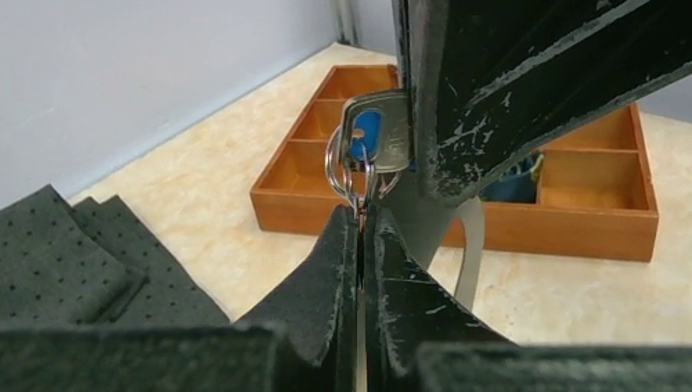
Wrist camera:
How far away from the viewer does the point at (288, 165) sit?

61.9 centimetres from the camera.

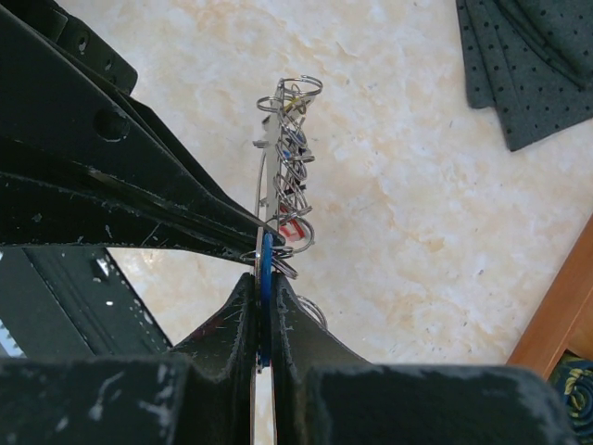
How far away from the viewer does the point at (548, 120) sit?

42.1 centimetres from the camera.

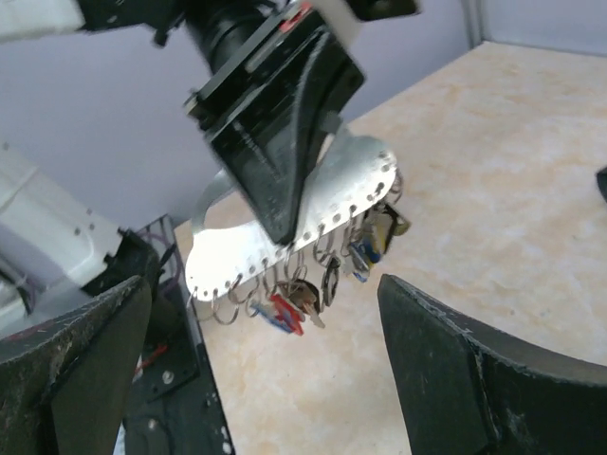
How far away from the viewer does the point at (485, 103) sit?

66.4 centimetres from the camera.

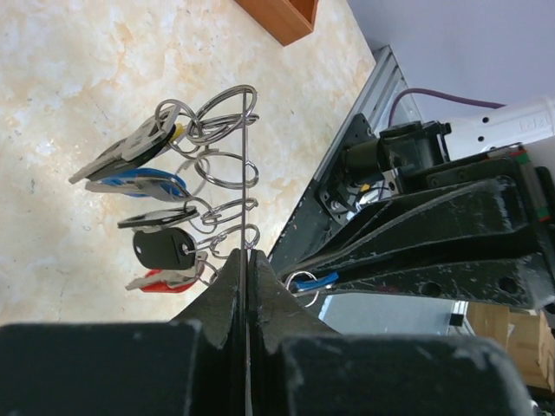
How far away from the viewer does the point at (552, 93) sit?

44.0 centimetres from the camera.

